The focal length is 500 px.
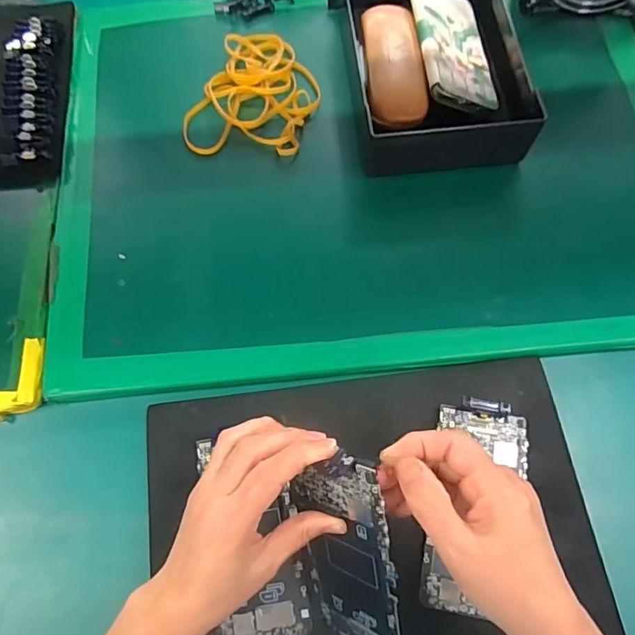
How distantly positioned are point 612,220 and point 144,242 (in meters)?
0.45

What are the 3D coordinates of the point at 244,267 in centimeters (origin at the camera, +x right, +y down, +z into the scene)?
(-7.1, -4.4, 47.2)

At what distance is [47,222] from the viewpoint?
0.49m

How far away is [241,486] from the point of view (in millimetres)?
269

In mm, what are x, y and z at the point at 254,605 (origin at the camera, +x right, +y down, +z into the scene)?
(-48, 216, 349)

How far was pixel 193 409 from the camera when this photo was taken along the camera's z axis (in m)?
0.42

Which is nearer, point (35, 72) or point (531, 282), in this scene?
point (531, 282)

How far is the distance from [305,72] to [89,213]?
27.7 cm

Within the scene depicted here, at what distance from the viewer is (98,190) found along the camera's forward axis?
504 mm

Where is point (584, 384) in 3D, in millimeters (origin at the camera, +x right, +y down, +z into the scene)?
(320, 84, 617)

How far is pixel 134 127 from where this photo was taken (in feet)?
1.78

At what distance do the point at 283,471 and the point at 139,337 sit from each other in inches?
9.00

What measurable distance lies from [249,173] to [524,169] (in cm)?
27.9

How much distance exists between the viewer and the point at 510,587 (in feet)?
0.79

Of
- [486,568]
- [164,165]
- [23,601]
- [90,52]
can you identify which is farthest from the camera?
[90,52]

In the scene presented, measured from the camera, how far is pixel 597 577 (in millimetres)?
372

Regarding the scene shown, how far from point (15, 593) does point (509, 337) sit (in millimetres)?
458

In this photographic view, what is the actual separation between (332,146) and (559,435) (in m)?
0.35

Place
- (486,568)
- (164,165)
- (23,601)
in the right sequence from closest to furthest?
(486,568) → (23,601) → (164,165)

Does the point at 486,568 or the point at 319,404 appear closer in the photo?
the point at 486,568

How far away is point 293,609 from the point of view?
352 millimetres

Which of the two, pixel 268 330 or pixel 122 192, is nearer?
pixel 268 330

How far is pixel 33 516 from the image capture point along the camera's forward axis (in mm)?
386
